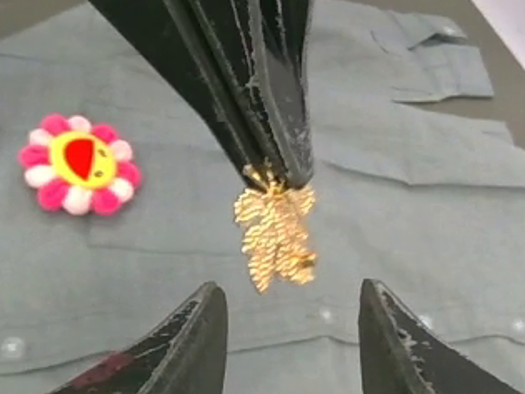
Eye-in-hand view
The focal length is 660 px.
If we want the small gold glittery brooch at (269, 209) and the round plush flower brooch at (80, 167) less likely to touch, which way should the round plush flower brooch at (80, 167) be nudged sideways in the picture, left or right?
left
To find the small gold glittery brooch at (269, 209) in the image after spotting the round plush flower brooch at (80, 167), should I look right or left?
right
